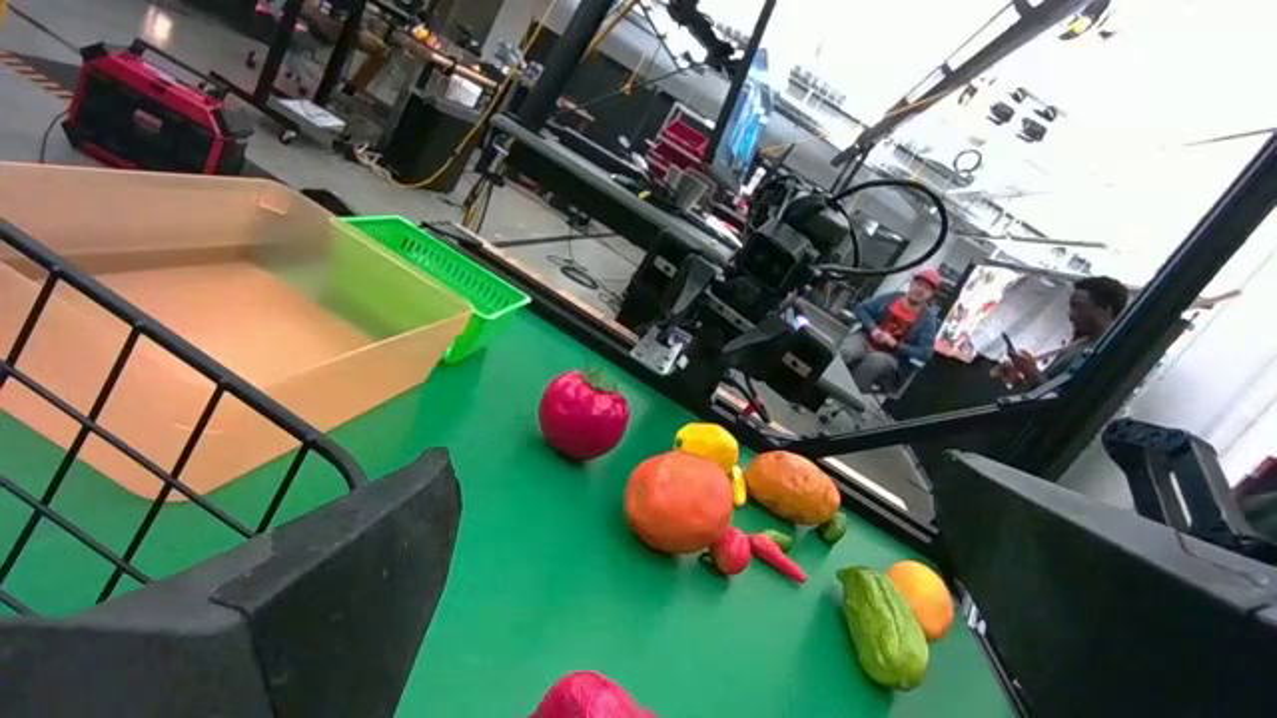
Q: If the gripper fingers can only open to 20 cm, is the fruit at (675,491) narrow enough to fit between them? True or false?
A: True
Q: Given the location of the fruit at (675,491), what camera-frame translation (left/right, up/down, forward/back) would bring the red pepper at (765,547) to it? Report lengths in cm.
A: 7.9 cm to the left, 6.5 cm up, 9.5 cm back
